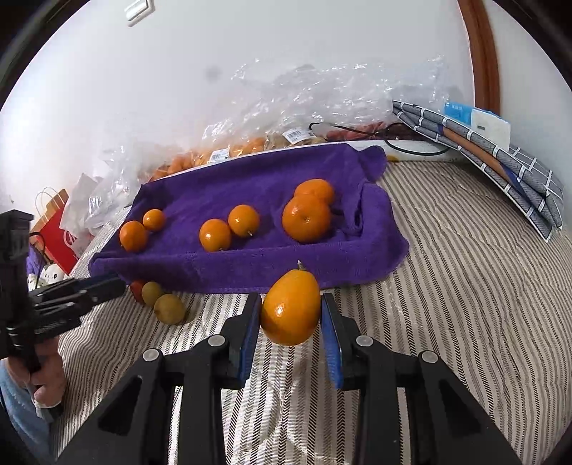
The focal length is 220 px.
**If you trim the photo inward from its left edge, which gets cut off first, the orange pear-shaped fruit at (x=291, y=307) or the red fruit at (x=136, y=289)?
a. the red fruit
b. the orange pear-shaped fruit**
a

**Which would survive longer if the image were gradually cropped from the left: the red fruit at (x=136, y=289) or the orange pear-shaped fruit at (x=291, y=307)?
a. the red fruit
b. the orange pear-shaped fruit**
b

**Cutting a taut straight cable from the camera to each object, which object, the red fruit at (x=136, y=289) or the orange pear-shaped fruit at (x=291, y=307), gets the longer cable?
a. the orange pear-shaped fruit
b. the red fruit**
b

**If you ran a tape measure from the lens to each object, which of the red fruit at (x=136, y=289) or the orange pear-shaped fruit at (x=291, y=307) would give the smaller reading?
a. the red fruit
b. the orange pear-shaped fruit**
b

